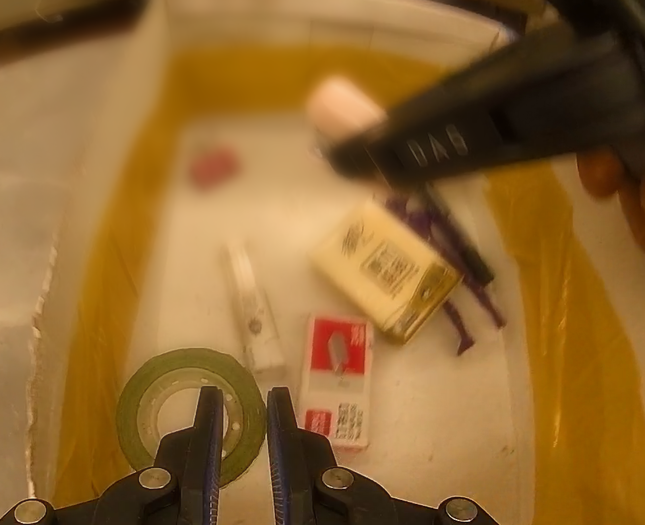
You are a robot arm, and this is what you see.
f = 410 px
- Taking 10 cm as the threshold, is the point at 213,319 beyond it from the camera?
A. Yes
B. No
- A. Yes
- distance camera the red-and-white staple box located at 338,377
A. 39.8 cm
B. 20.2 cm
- B. 20.2 cm
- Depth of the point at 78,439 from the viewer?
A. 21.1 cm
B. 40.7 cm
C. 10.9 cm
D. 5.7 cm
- C. 10.9 cm
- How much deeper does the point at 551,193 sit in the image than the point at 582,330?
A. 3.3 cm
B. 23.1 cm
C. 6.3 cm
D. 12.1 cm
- A. 3.3 cm
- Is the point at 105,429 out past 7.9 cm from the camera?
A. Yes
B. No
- A. Yes
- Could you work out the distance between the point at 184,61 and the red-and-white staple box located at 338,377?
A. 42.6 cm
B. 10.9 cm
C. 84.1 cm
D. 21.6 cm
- D. 21.6 cm
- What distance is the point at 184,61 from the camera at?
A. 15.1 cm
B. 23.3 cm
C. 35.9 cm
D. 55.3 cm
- B. 23.3 cm
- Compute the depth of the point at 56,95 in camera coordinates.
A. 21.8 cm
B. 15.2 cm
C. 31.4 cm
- C. 31.4 cm
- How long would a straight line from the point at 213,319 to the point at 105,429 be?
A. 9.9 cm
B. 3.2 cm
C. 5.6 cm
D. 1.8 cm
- A. 9.9 cm
